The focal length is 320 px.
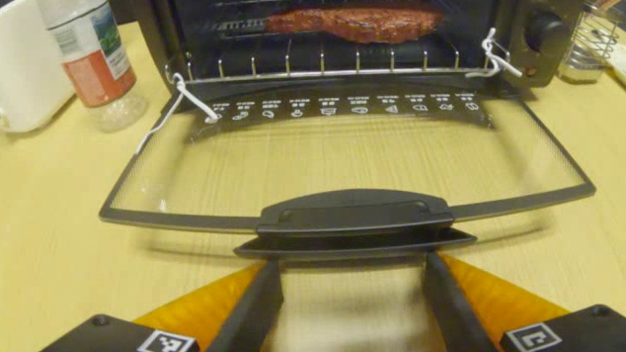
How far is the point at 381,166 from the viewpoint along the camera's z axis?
0.214 meters

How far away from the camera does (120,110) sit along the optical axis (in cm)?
26.5

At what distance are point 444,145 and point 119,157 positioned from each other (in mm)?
276

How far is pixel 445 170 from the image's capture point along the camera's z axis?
204mm

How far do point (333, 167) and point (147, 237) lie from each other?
0.466ft

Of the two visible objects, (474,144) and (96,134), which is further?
(96,134)

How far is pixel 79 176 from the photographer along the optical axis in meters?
0.236

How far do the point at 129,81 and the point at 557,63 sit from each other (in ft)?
1.320

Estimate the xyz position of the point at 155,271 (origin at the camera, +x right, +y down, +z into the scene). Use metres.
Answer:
(-0.100, 0.072, 0.176)

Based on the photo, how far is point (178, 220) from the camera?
15.3 centimetres

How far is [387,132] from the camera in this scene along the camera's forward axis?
235 mm

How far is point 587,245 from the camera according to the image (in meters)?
0.146

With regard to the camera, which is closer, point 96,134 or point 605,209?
point 605,209

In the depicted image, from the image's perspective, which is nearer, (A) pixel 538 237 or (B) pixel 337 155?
(A) pixel 538 237

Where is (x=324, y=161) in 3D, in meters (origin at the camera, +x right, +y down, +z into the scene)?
(0.008, -0.011, 0.222)

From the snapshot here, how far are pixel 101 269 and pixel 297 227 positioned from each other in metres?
0.155

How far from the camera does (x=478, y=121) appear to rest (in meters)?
0.230

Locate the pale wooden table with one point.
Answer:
(36, 229)
